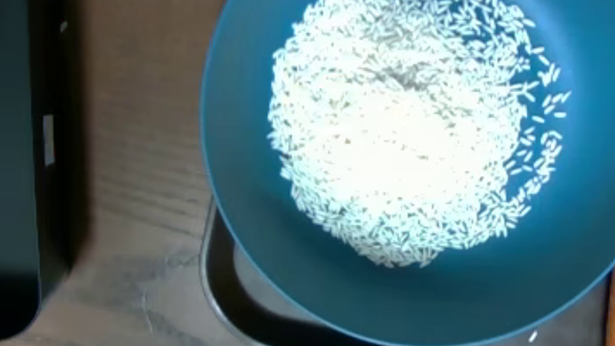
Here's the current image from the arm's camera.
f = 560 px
which one closer to camera, pixel <88, 203> or pixel <600, 175>?
(A) pixel <600, 175> (B) pixel <88, 203>
(A)
What distance is pixel <128, 25> from the camera at?
(A) 28.5 centimeters (B) 13.5 centimeters
(A)
Q: distance between pixel <600, 175> and pixel <543, 9>?
(A) 4.5 centimeters (B) 8.5 centimeters
(B)
